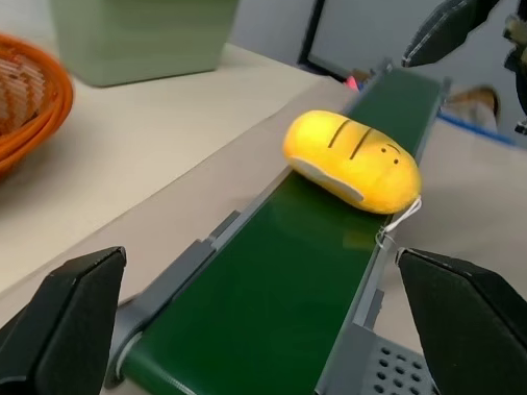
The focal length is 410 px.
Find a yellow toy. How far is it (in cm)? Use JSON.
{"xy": [347, 156], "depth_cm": 26.4}
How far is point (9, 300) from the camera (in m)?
0.265
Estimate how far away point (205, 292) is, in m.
0.206
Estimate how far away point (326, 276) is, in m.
0.229
